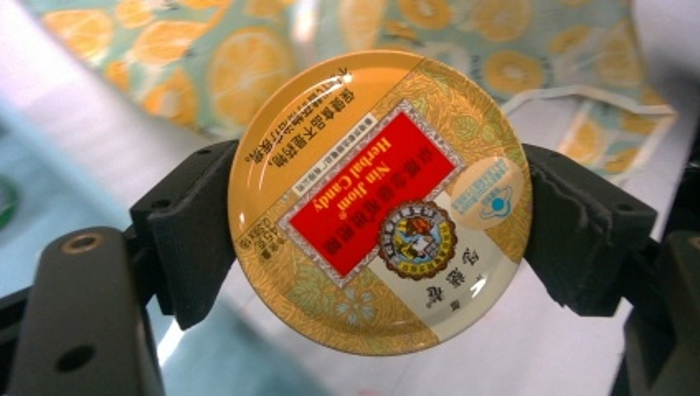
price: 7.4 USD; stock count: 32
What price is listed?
The listed price is 7.4 USD.
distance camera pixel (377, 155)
7.2 centimetres, roughly.
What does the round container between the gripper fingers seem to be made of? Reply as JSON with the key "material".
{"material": "metal"}
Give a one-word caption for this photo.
Candy
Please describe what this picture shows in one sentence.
A gripper with two black fingers holds a round gold tin of Nin Jiom Herbal Candy above a pale surface, with a blurry orange-slice print behind it.
